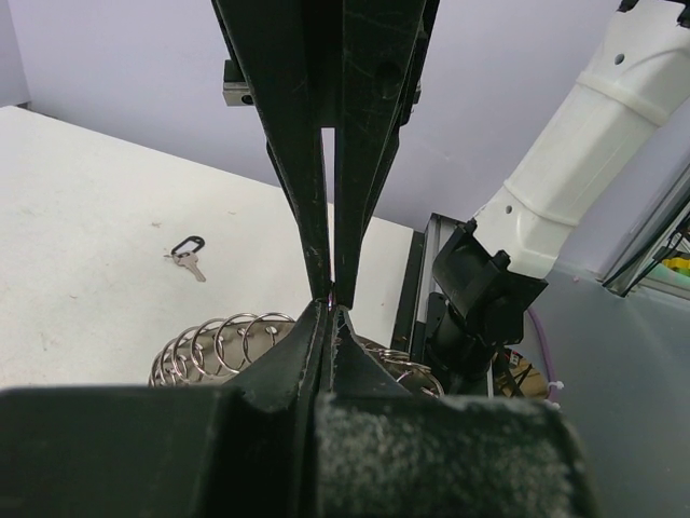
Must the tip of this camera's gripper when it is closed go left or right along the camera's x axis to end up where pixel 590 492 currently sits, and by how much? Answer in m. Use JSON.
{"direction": "right", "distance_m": 0.023}

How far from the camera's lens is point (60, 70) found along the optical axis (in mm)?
702

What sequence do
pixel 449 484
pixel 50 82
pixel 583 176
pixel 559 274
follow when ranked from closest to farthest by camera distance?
pixel 449 484 → pixel 583 176 → pixel 559 274 → pixel 50 82

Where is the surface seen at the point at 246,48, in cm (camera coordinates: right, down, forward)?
(-2.5, -5.6, 11.0)

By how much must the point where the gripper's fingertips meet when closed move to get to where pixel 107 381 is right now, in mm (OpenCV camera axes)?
(-191, 81, 200)

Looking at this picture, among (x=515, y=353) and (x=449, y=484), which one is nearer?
(x=449, y=484)

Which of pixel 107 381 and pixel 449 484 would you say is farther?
pixel 107 381

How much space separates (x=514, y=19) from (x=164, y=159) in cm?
53.0

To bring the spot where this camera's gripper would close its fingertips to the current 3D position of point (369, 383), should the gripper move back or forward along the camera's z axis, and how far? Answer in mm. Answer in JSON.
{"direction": "back", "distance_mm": 70}

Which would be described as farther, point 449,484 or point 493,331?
point 493,331

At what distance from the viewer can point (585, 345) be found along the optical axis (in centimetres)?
52.0

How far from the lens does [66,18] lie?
65.1 centimetres

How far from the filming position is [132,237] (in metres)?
0.497

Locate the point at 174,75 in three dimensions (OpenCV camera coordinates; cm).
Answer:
(-26.5, -29.6, 66.1)

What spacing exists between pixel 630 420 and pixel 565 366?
0.078m

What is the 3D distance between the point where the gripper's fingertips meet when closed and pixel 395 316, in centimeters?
34.8

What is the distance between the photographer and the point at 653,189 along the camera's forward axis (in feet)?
1.888

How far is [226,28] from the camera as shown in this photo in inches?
4.23

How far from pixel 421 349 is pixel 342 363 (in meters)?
0.377

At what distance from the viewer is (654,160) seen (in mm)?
556

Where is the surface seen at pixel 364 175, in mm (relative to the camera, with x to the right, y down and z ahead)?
(7, -27, 132)

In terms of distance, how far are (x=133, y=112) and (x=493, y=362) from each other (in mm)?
683

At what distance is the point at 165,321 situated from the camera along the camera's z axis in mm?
413

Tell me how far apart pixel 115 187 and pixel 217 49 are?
9.89 inches

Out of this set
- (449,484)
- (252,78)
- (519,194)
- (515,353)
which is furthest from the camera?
(515,353)

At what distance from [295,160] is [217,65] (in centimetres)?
60.0

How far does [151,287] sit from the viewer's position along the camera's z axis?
1.451 ft
